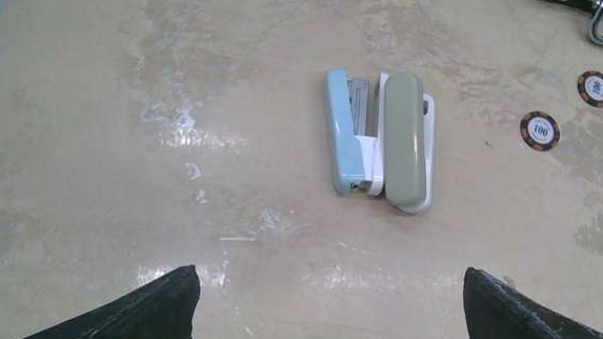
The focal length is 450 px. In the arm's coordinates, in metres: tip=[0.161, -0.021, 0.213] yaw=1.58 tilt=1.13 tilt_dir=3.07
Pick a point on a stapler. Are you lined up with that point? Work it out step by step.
Stapler: at (381, 141)
Where the gripper would land if it went straight down: (296, 308)
Gap right in the picture ≈ 0.060 m
Gap up in the picture ≈ 0.127 m
Picture right, in the arm's axes = (cos(yaw), sin(yaw)) = (cos(1.58), sin(1.58)) = (-0.009, 1.000)
Picture up, in the arm's axes = (-sin(yaw), cos(yaw)) = (-1.000, -0.009)
Move = gap right × picture right + gap up × picture up = 0.060 × (-0.009, 1.000) + 0.127 × (-1.000, -0.009) = (-0.128, 0.059) m
New position = tip + move = (0.161, -0.021) + (-0.128, 0.059) = (0.033, 0.038) m
Distance to move = √((-0.128)² + 0.059²) = 0.141 m
Lined up (within 0.02 m)? 0.141 ≥ 0.02, so no
